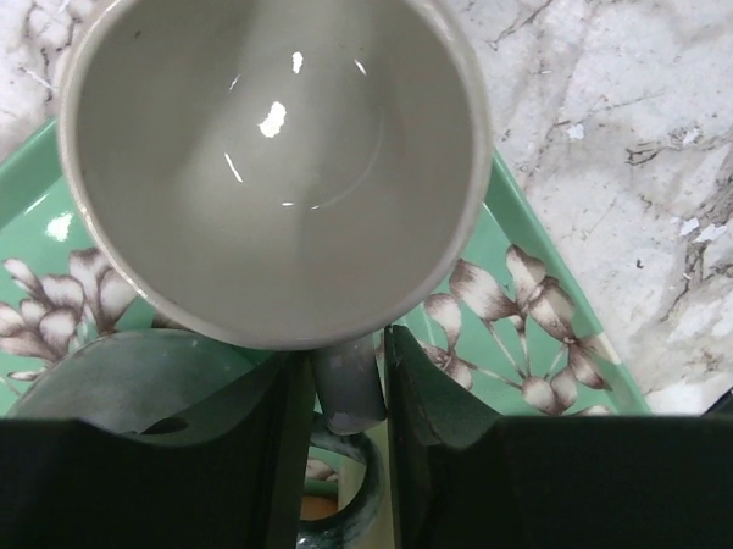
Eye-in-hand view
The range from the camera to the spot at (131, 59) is 9.3 cm.
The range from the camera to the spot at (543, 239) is 17.6 cm.
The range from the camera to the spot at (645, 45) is 16.6 cm.
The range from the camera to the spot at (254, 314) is 11.4 cm.
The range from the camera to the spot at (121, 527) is 4.1 cm.
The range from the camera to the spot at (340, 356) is 13.1 cm.
